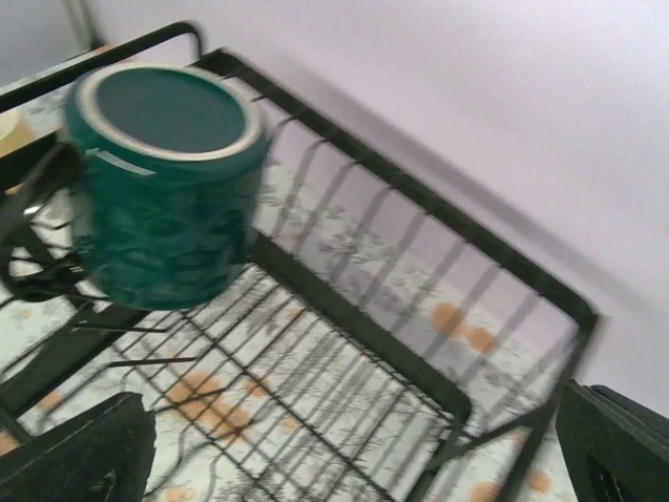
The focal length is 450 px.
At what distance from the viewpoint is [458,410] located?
37.2cm

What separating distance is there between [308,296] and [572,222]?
0.233m

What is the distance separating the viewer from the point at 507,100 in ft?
1.057

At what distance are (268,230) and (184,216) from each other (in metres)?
0.336

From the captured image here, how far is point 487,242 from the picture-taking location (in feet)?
0.750

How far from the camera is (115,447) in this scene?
0.084 m

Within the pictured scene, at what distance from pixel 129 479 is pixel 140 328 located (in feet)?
1.174

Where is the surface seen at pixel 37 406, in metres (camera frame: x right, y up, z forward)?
(-0.250, -0.131, 0.388)

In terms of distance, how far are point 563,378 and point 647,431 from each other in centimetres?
15.1

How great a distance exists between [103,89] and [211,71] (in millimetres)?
102

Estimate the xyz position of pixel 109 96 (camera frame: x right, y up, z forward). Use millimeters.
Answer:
(-89, 61, 182)

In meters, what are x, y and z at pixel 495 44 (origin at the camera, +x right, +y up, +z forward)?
(0.111, 0.142, 0.304)

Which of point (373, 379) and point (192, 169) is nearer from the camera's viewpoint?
point (192, 169)

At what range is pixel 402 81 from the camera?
37.4 centimetres

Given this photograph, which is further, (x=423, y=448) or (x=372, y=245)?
(x=372, y=245)

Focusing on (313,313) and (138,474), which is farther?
(313,313)

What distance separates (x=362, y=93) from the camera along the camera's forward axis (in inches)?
16.24

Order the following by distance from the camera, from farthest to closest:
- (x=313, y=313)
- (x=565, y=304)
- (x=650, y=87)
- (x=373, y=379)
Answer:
(x=313, y=313), (x=373, y=379), (x=650, y=87), (x=565, y=304)

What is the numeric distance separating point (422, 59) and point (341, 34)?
82 mm

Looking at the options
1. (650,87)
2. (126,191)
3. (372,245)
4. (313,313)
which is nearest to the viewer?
(126,191)

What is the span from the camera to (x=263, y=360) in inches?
17.12

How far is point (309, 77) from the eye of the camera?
0.447 meters

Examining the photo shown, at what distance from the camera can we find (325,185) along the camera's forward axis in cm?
54.1
